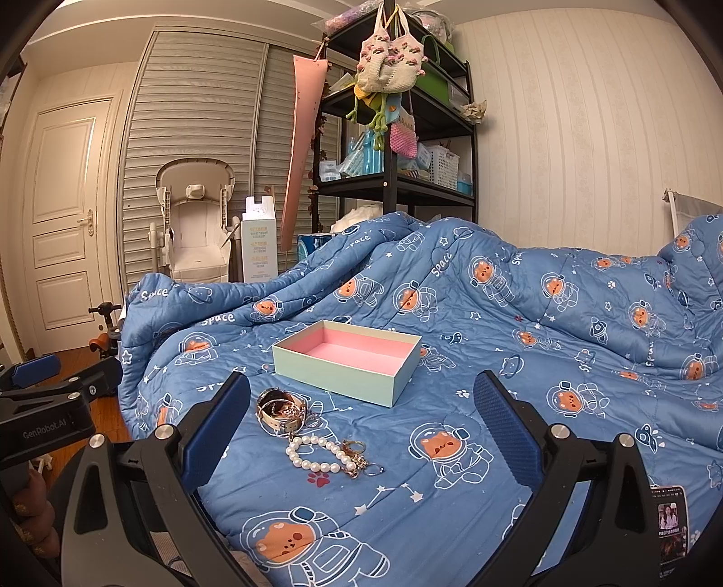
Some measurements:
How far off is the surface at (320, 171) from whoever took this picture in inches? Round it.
47
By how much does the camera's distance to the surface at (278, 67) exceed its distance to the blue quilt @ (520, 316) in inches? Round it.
35
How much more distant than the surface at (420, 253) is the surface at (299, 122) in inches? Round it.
13
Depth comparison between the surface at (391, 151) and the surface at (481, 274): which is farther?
surface at (391, 151)
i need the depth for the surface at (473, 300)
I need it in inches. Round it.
25
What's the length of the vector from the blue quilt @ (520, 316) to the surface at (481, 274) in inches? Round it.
6
